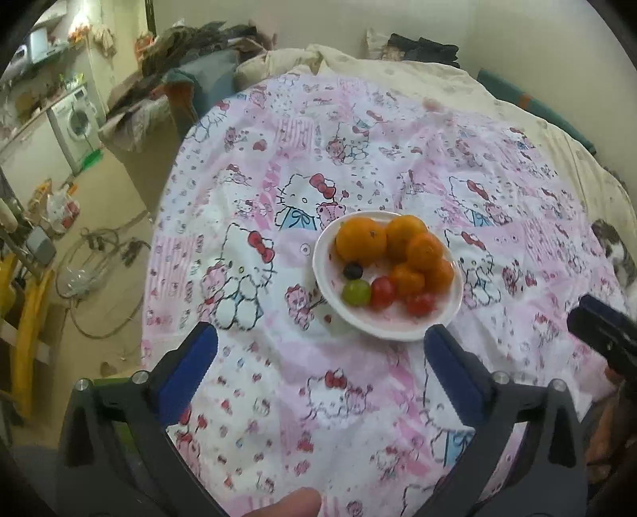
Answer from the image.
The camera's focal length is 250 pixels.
<question>the depth at the spot at pixel [339, 417]?</question>
<answer>Approximately 20.0 cm</answer>
<question>What's the camera's distance to the spot at pixel [305, 200]?</question>
<answer>Approximately 36.4 cm</answer>
<question>How far are the spot at pixel [145, 94] and the spot at pixel [286, 405] from each other?</question>
<answer>Approximately 85.4 cm</answer>
<question>Please give distance of the spot at pixel [134, 333] from the spot at pixel [339, 417].</question>
<answer>Approximately 86.6 cm</answer>
<question>When you look at this picture and think about how far things are from the camera, which would you say is nearer, the spot at pixel [145, 94] or the spot at pixel [317, 52]?</question>
<answer>The spot at pixel [145, 94]</answer>
<question>does the spot at pixel [134, 333] sit closer to the lens than the spot at pixel [286, 405] does</question>
<answer>No</answer>
